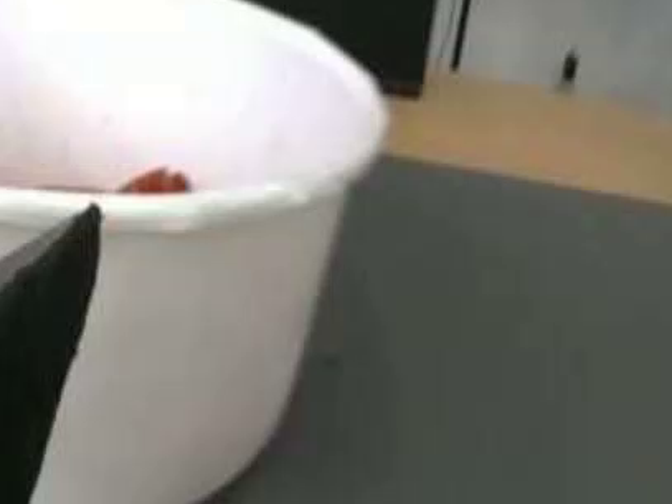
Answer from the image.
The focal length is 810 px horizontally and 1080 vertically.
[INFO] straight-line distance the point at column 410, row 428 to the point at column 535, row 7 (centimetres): 298.0
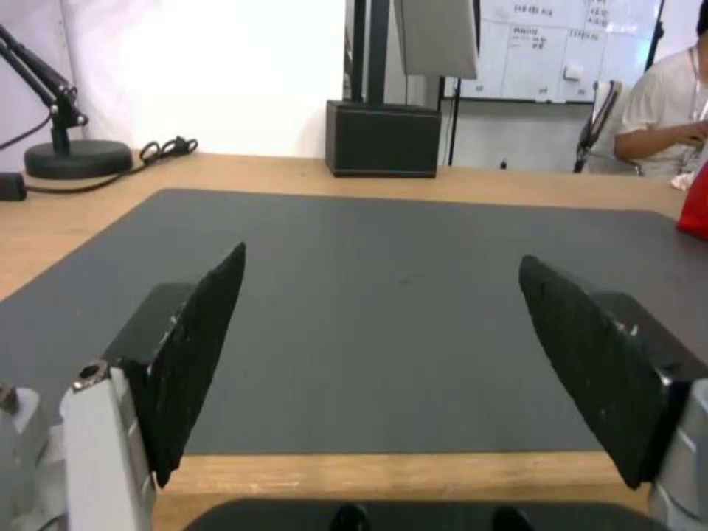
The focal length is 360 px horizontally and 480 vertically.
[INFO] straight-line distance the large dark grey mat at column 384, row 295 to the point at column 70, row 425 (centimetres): 26.4
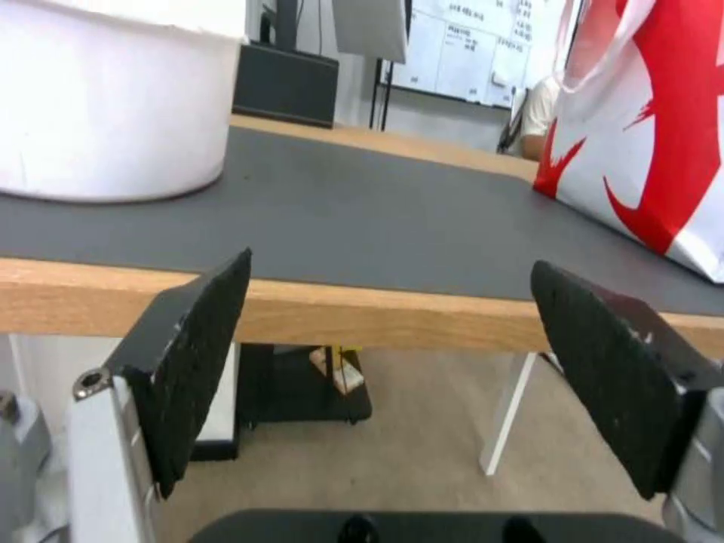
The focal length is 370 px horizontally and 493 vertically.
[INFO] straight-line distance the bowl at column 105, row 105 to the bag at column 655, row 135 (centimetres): 48.9
